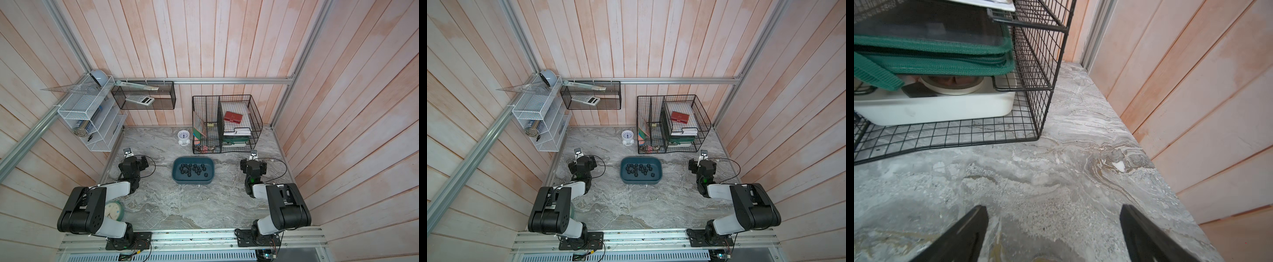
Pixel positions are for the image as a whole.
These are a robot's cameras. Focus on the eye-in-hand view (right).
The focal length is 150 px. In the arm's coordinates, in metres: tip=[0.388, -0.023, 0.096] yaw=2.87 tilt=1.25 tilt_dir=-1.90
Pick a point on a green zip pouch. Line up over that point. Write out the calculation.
Green zip pouch: at (933, 57)
Spot straight below the gripper: (1041, 241)
Error right in the image ≈ -0.123 m
Error up in the image ≈ 0.109 m
Image right, in the arm's axes = (cos(yaw), sin(yaw)) = (cos(2.87), sin(2.87)) = (-0.963, 0.268)
Image up, in the arm's axes = (-sin(yaw), cos(yaw)) = (-0.268, -0.963)
Move = error right * image right + error up * image up = -0.123 * (-0.963, 0.268) + 0.109 * (-0.268, -0.963) = (0.089, -0.138) m
Goal = tip + move = (0.388, -0.023) + (0.089, -0.138) = (0.477, -0.161) m
Distance to move = sqrt(0.089^2 + (-0.138)^2) = 0.164 m
Already lined up (within 0.02 m)? 0.164 >= 0.02, so no
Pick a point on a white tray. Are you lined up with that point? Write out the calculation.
White tray: at (933, 108)
Spot straight below the gripper: (1041, 241)
Error right in the image ≈ -0.148 m
Error up in the image ≈ 0.111 m
Image right, in the arm's axes = (cos(yaw), sin(yaw)) = (cos(2.87), sin(2.87)) = (-0.963, 0.268)
Image up, in the arm's axes = (-sin(yaw), cos(yaw)) = (-0.268, -0.963)
Move = error right * image right + error up * image up = -0.148 * (-0.963, 0.268) + 0.111 * (-0.268, -0.963) = (0.113, -0.147) m
Goal = tip + move = (0.388, -0.023) + (0.113, -0.147) = (0.501, -0.170) m
Distance to move = sqrt(0.113^2 + (-0.147)^2) = 0.185 m
Lined up (within 0.02 m)? 0.185 >= 0.02, so no
